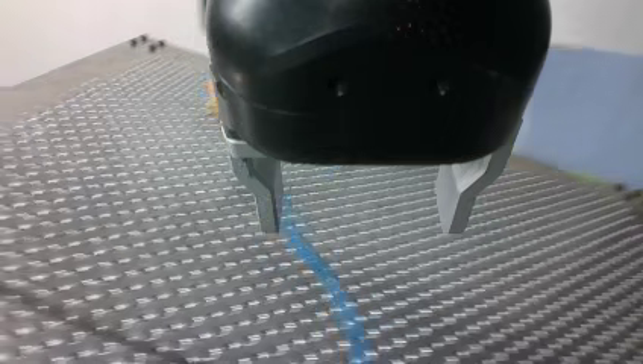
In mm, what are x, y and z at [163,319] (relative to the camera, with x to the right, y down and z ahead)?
(-109, 86, 312)

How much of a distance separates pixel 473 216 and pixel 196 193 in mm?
311

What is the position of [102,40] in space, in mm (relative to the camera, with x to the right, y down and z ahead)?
(-373, -255, 776)

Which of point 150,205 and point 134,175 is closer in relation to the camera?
point 150,205

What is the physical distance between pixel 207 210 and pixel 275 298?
117 millimetres

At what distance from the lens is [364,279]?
1.298 feet

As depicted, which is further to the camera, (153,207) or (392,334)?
(153,207)

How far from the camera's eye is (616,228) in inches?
23.46

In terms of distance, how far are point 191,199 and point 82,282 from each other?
0.129 m

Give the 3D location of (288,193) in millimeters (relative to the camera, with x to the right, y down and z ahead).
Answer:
(-38, 1, 477)

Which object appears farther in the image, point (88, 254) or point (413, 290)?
point (413, 290)

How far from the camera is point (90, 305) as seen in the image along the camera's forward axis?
30.8cm

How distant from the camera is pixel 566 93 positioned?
1011 mm

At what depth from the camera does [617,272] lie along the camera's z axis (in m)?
0.507

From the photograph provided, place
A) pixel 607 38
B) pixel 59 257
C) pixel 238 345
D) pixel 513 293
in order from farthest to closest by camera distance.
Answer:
pixel 607 38
pixel 513 293
pixel 59 257
pixel 238 345

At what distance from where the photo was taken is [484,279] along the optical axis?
43.7cm

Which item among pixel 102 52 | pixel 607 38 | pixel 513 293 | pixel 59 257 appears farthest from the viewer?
pixel 607 38

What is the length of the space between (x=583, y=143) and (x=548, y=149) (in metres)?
0.069

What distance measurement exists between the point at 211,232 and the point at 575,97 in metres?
0.913

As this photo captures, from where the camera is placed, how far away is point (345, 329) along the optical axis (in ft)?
1.127

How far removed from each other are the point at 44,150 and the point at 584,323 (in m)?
0.522

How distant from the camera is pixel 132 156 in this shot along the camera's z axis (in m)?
0.464

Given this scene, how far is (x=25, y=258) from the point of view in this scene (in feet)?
1.070
